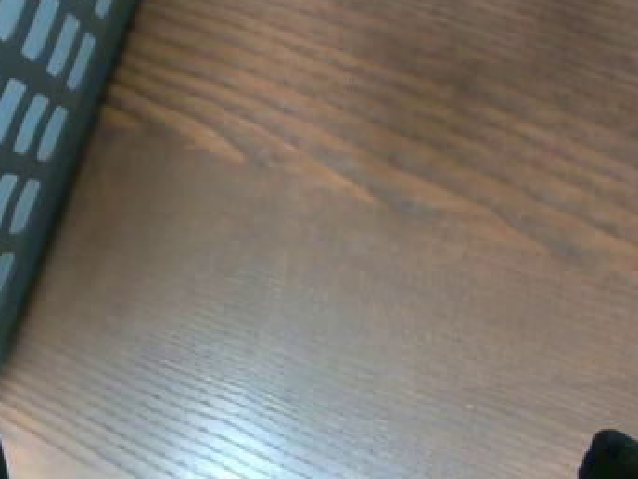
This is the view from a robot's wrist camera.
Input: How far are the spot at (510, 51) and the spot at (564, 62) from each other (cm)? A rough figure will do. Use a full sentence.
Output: The spot at (510, 51) and the spot at (564, 62) sit about 3cm from each other.
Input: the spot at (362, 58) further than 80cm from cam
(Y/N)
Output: N
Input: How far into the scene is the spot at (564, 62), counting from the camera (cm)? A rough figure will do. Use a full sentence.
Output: The camera sees the spot at (564, 62) at a depth of 31cm.
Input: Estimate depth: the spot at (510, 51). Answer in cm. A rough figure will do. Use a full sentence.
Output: The camera depth at the spot at (510, 51) is 31cm.
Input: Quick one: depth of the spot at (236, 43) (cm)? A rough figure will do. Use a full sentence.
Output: The distance from the camera to the spot at (236, 43) is 32cm.
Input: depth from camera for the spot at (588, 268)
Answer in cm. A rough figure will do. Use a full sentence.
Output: From the lens, the spot at (588, 268) is about 30cm away.
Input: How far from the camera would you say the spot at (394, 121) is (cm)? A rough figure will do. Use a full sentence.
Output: The distance from the camera to the spot at (394, 121) is 32cm.
